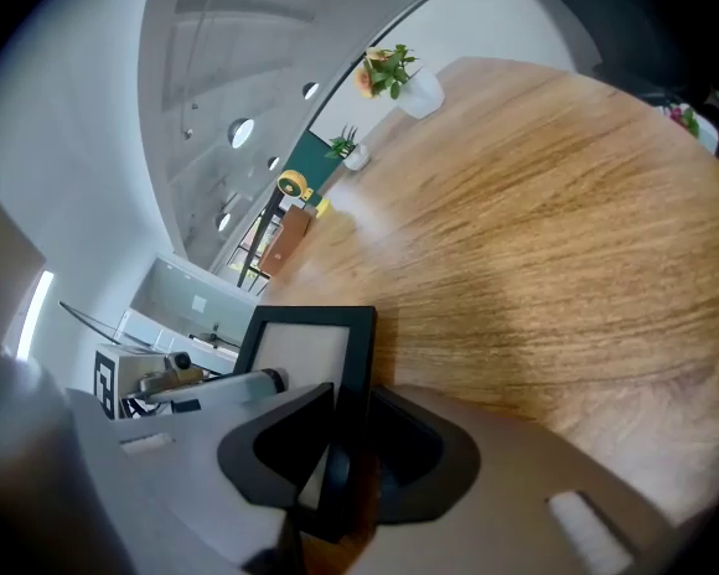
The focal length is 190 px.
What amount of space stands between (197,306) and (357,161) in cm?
364.0

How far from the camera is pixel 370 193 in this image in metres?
0.278

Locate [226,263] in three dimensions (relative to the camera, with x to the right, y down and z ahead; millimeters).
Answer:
(-4250, -803, 5202)

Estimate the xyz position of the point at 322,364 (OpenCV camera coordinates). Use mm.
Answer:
(-25, 53, 120)

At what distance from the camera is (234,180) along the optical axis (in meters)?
4.256

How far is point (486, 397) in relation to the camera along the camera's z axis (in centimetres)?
6.4

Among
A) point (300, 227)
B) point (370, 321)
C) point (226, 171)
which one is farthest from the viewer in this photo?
point (226, 171)

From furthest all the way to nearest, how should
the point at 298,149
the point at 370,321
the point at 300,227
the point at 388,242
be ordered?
the point at 298,149
the point at 300,227
the point at 388,242
the point at 370,321

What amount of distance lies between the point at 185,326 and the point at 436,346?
426.9cm

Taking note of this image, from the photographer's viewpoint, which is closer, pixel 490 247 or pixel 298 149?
pixel 490 247

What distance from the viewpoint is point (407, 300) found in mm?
125

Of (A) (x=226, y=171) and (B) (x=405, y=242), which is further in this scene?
(A) (x=226, y=171)

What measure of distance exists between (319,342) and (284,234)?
51.4 cm

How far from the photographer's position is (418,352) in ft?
0.329

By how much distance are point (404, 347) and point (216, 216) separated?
6.216m

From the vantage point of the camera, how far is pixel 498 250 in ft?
0.288

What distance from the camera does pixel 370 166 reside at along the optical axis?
14.08 inches

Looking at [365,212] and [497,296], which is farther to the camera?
[365,212]

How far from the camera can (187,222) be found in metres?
3.522

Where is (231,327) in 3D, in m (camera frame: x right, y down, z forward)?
(-2.342, 0.727, 2.965)

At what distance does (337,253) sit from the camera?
0.871 feet

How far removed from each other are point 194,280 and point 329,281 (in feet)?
11.079

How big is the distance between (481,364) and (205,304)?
372.5 cm
